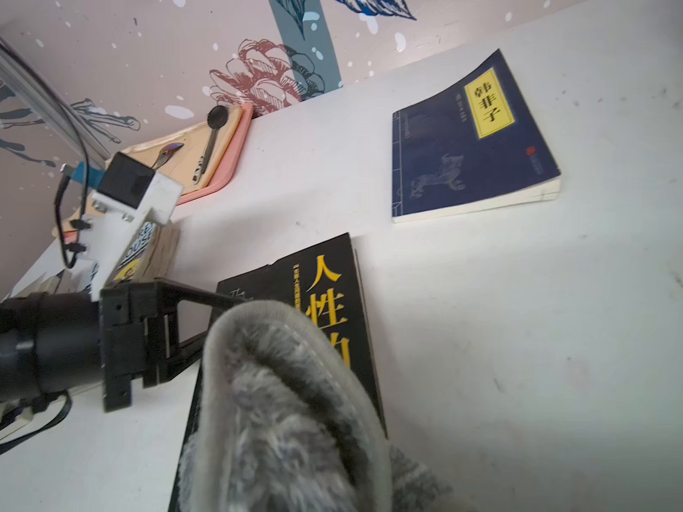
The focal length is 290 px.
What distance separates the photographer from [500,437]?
15.6 cm

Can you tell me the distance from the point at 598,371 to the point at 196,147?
577 millimetres

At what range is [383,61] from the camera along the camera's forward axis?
0.448 m

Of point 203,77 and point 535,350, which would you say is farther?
point 203,77

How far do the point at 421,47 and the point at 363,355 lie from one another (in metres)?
0.428

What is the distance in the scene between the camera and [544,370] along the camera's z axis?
0.161 m

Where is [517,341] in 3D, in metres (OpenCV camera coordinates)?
(0.096, 0.044, 0.171)

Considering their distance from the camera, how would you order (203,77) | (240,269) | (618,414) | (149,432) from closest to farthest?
(618,414), (149,432), (240,269), (203,77)

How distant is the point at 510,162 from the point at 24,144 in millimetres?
867

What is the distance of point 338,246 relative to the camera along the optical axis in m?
0.247

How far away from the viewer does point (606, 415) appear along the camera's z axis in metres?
0.149

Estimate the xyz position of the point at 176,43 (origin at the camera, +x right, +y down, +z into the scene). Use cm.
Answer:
(-28.7, -34.4, 46.8)

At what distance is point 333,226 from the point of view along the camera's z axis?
0.924 ft

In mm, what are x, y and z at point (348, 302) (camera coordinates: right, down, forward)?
(4, 31, 209)

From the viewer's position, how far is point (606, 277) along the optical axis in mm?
176

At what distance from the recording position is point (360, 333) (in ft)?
0.630

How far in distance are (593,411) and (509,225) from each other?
11.0 cm

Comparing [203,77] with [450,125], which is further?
[203,77]

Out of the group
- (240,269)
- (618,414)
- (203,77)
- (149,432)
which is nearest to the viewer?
(618,414)

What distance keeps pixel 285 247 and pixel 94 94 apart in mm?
629

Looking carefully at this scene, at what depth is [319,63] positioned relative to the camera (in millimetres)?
464

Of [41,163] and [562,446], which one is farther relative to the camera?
[41,163]

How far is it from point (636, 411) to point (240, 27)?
58.1cm
